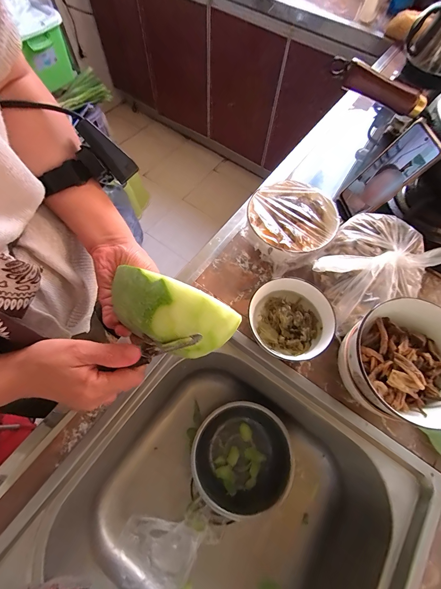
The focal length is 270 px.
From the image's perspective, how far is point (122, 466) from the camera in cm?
49.5

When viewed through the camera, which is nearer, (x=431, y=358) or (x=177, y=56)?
(x=431, y=358)

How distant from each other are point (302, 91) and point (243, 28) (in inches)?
13.17

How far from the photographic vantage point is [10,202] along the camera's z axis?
0.228m

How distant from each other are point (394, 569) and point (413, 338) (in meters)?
0.296

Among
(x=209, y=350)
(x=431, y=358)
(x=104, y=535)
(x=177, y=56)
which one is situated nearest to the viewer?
(x=209, y=350)

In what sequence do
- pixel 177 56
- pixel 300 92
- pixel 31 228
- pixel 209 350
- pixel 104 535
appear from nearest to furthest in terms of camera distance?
pixel 209 350 → pixel 31 228 → pixel 104 535 → pixel 300 92 → pixel 177 56

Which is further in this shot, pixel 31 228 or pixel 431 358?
pixel 431 358

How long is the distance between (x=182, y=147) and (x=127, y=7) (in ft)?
2.146

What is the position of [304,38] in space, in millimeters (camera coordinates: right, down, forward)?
(305, -927, 978)

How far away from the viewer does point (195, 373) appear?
1.822ft

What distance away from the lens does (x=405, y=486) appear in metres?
0.373

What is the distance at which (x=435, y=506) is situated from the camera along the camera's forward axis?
353 mm

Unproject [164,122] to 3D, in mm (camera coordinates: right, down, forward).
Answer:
(-363, -1118, 1756)

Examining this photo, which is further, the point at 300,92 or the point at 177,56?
the point at 177,56

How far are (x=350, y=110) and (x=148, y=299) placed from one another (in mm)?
1757

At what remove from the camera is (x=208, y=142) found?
64.59 inches

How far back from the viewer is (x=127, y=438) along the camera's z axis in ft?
1.700

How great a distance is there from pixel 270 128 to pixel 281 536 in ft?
5.137

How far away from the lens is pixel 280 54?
1.092m

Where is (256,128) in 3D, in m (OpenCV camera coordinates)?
(0.187, -0.871, 1.418)

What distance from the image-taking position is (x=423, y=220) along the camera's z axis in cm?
53.9

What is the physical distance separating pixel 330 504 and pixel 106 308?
0.520 meters
